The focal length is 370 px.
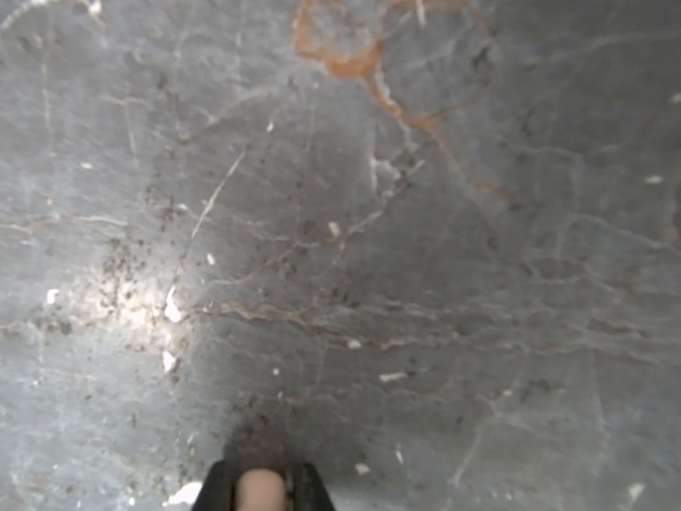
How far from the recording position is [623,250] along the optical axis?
88 millimetres

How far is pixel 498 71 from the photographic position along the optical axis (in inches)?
2.98

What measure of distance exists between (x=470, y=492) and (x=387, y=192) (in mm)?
76

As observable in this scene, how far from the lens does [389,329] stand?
8.7cm

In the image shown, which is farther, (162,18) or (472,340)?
(472,340)

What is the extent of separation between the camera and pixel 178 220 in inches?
2.92

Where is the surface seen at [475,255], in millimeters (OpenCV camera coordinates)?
(27, 0, 85)

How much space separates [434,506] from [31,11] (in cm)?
13.8

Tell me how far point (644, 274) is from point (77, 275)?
0.12m

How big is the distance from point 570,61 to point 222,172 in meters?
0.07

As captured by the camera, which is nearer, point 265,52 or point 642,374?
point 265,52

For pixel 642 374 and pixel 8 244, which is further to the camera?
pixel 642 374

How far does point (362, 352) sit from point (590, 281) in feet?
0.16

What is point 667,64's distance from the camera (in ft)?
0.26

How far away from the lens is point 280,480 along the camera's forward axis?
9.0 centimetres

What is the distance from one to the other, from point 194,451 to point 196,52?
0.287 ft

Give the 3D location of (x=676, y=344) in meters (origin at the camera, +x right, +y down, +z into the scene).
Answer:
(0.070, 0.018, 0.095)

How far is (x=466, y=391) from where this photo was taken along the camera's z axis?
0.09 m

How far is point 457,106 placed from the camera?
7.6 centimetres

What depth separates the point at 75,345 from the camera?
3.08 inches

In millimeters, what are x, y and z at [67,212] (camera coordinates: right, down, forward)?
(-59, -9, 71)
